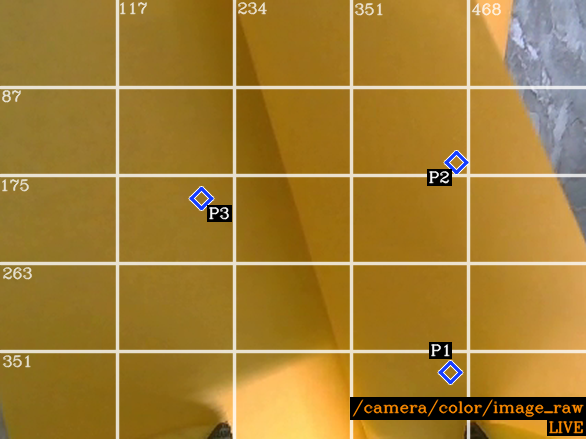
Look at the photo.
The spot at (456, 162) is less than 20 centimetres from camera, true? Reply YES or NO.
YES
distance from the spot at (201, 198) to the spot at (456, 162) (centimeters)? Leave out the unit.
3.8
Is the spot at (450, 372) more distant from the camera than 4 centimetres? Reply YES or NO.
YES
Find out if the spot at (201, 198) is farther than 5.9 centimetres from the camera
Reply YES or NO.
YES
